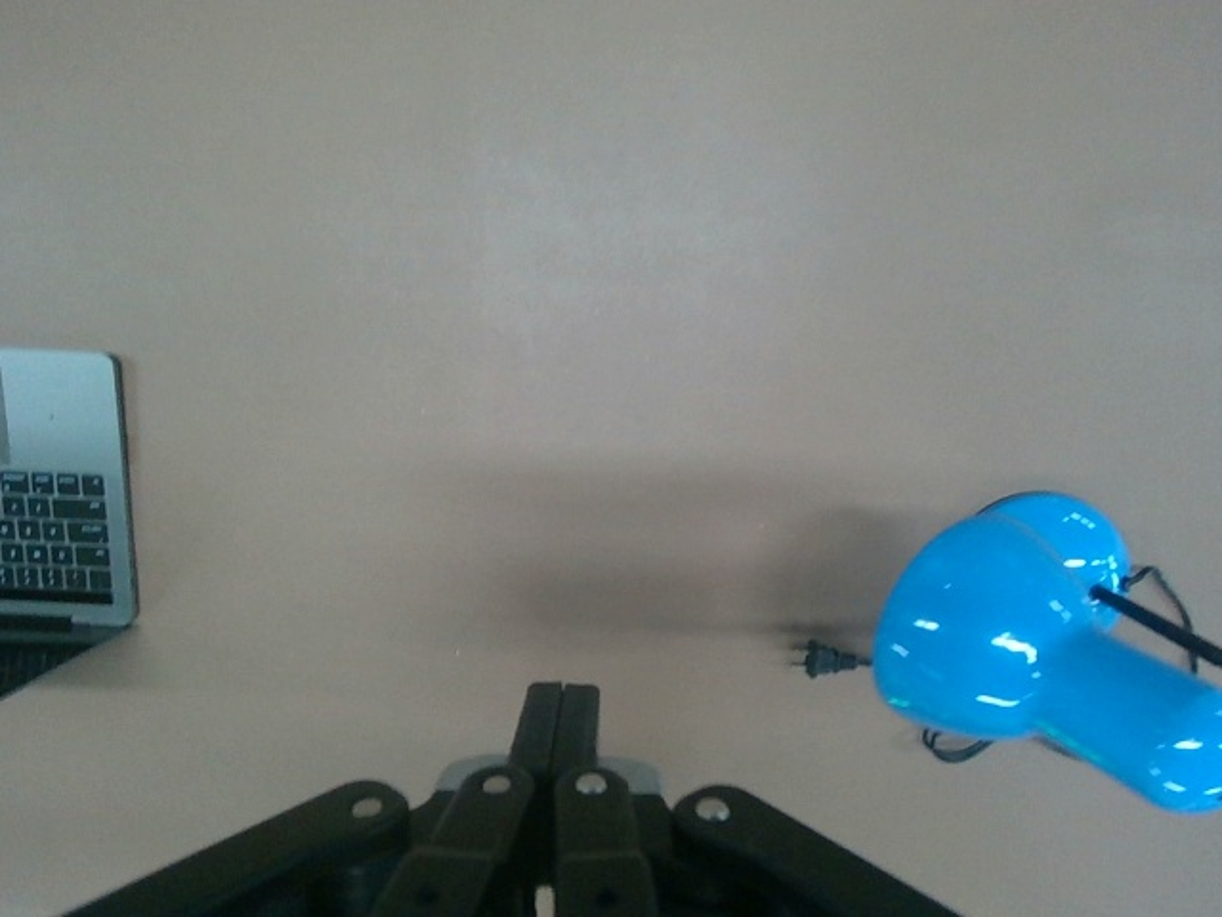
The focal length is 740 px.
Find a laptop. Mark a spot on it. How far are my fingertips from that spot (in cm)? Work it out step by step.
Where the fingertips would meet: at (567, 730), depth ≈ 16.4 cm
Laptop: at (65, 520), depth ≈ 55.9 cm
Ahead = object depth - fingertip depth = 55.9 - 16.4 = 39.5 cm
Right of the fingertips ≈ -40.9 cm
Down from the fingertips ≈ -1.5 cm
Distance = √(ahead² + right² + down²) = √(39.5² + (-40.9)² + (-1.5)²) = 56.9 cm
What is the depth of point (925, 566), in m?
0.356
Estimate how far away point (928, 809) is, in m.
0.606
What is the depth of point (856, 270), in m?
0.534
